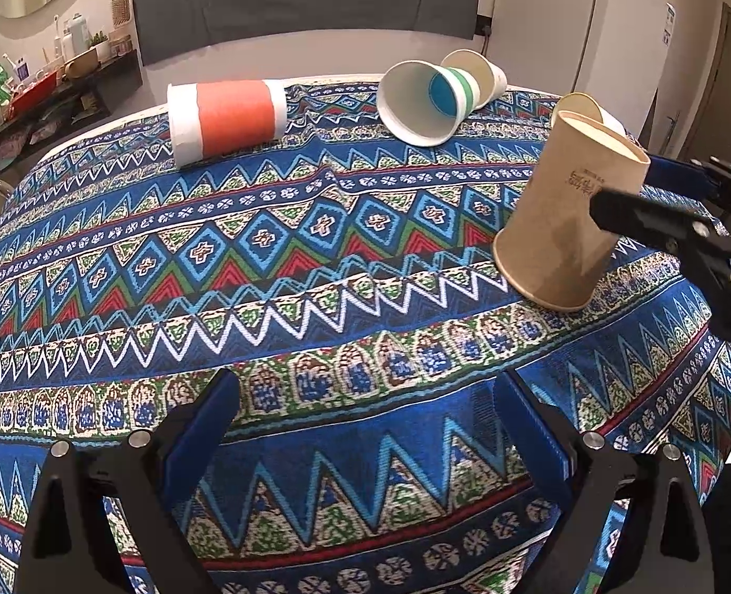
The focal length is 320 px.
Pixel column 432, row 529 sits 0.091 m from the camera.
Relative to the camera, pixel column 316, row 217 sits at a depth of 0.184 m.
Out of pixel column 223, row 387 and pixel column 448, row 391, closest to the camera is pixel column 223, row 387.
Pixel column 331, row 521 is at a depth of 0.093 m.
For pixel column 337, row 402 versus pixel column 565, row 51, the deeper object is pixel column 565, row 51.
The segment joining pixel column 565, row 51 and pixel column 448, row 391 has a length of 1.059 m.
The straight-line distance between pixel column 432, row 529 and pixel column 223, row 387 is 0.088 m.
